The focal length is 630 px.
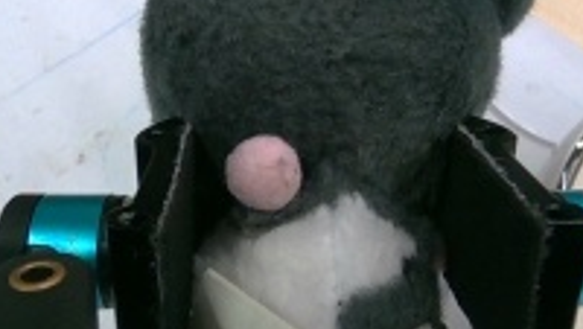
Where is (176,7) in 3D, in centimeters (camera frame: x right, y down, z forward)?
(-1.7, -2.3, 9.2)

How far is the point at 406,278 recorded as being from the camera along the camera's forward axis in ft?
0.30

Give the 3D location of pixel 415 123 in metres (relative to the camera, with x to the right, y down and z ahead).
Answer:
(0.018, -0.006, 0.093)

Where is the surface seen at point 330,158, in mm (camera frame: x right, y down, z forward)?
(5, -1, 91)

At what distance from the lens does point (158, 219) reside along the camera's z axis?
0.07 meters

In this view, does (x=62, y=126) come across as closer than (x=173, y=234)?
No

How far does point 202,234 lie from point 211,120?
1.7 cm

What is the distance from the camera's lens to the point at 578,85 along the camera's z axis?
11.07 inches

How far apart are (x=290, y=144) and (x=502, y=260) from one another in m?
0.03

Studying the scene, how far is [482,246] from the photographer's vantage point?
89 millimetres

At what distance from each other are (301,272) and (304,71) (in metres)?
0.03

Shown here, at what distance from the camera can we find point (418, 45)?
0.09 metres

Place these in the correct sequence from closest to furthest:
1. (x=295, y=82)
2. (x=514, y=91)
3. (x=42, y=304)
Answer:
(x=42, y=304)
(x=295, y=82)
(x=514, y=91)

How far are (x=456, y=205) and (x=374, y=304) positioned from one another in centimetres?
2.0

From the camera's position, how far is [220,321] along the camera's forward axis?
3.40 inches

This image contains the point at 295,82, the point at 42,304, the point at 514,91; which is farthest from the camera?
the point at 514,91

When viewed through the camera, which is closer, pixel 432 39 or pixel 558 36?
pixel 432 39

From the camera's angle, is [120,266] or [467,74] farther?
[467,74]

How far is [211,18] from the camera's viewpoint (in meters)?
0.09

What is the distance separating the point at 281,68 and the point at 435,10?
24mm

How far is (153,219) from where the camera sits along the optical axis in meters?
0.07

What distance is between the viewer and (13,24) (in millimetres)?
336
